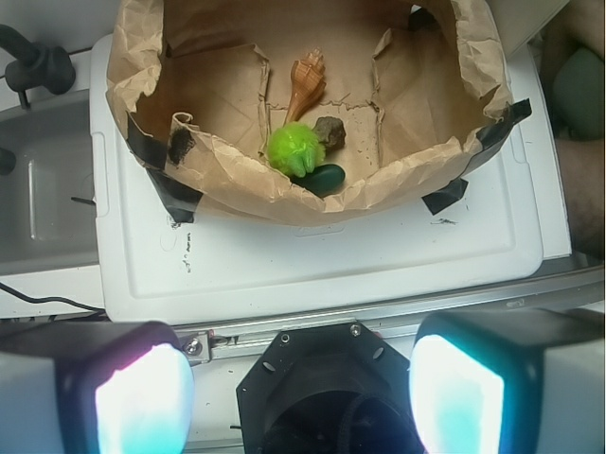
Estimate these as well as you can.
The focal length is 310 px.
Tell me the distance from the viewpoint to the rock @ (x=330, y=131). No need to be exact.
The depth is 11 inches.
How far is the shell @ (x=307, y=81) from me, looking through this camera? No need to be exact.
Close to 11 inches.
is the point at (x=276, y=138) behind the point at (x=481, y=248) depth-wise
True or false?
False
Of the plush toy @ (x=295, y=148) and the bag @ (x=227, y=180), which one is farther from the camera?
The plush toy lies farther out.
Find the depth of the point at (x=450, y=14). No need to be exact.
Looks like 8 inches.
